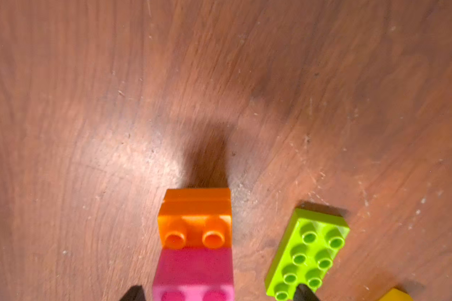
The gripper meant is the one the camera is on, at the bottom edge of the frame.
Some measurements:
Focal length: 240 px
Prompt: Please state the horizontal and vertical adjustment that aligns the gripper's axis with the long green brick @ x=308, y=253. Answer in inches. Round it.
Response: Go 2 in right and 1 in down.

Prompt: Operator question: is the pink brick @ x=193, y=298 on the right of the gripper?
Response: no

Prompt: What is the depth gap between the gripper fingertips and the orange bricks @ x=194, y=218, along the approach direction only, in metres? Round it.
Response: The orange bricks @ x=194, y=218: 0.02 m.

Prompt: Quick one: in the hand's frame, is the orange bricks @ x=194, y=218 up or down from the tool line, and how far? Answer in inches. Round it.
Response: Move the gripper 1 in up.

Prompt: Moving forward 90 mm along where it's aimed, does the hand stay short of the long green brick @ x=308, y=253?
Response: no

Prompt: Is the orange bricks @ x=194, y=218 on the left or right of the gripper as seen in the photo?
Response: The answer is left.

